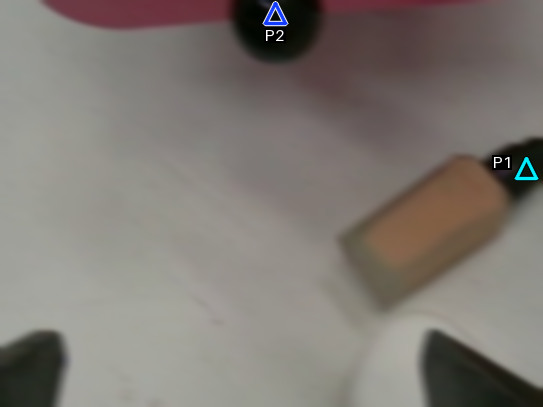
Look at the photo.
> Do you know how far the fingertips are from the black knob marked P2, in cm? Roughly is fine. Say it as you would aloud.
Eleven centimetres.
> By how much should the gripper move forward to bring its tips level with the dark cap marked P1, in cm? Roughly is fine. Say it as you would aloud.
Twelve centimetres.
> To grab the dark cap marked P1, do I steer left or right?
Right.
